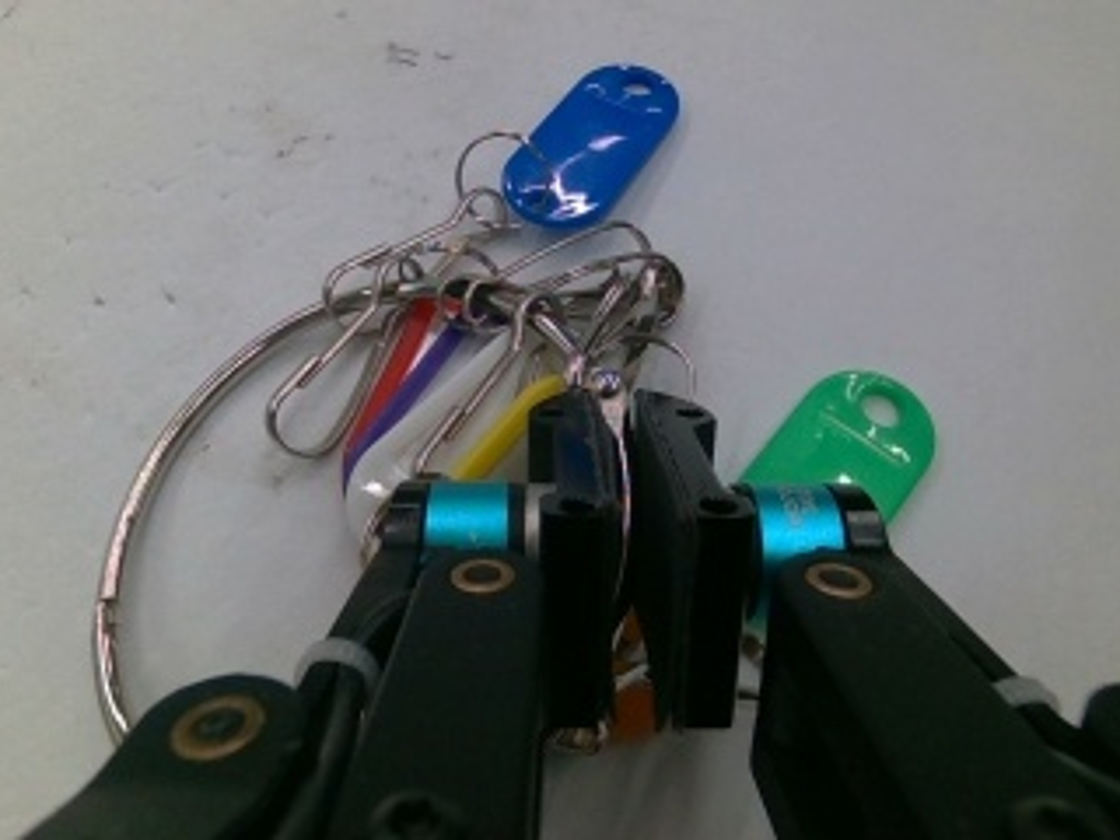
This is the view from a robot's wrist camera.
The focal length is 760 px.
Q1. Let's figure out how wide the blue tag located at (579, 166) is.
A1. 2.0 cm

